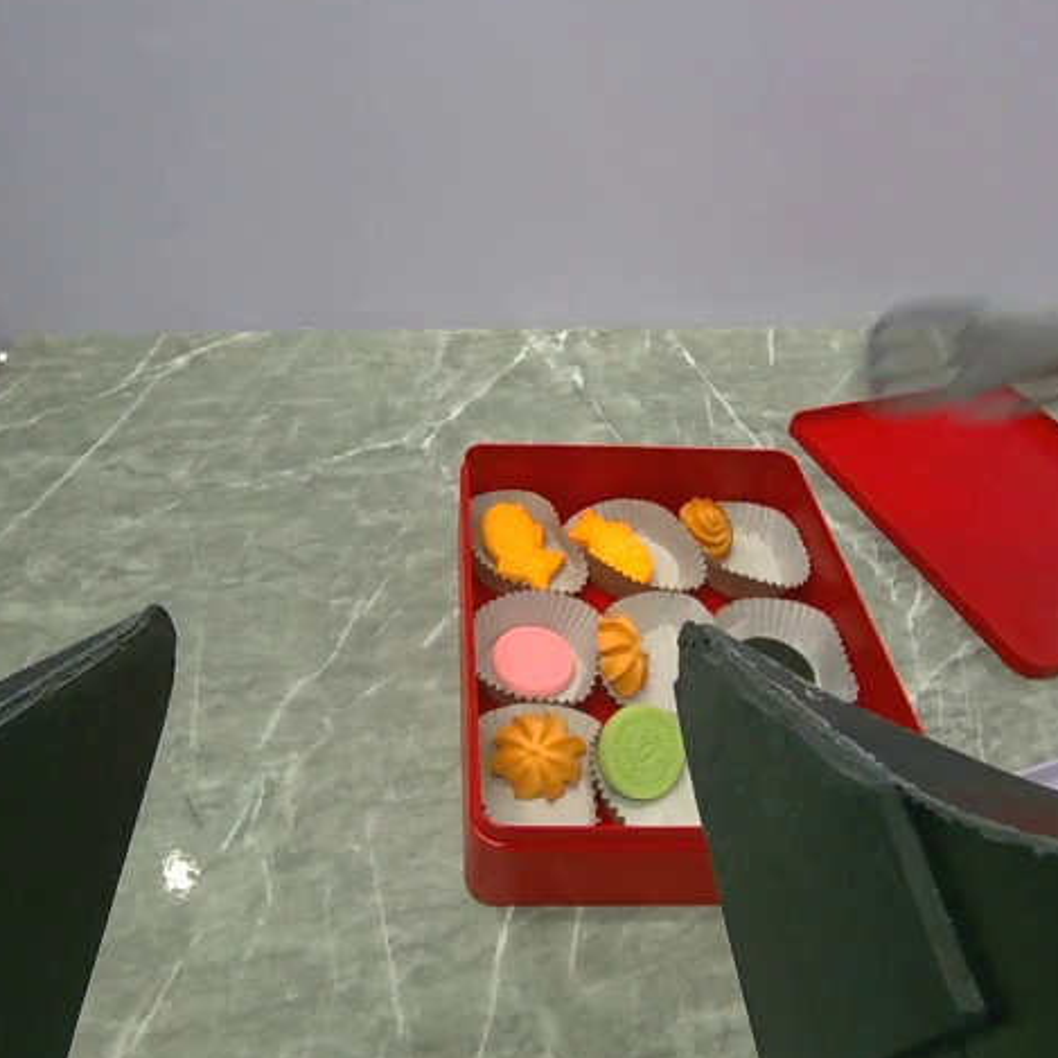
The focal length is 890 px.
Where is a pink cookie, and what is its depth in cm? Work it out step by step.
Location: (533, 657)
Endpoints: (495, 663), (574, 663)
Apparent size = 574 − 495 = 79 px
Actual size ≈ 4.2 cm
Depth = focal length × actual size / apparent size = 890 × 4.2 / 79 = 47.3 cm
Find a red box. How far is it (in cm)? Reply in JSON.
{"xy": [517, 865], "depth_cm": 35.7}
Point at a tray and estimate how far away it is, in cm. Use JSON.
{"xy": [1054, 551], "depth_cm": 55.9}
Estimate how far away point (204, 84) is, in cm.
60.4
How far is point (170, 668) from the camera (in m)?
0.150
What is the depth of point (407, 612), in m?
0.505
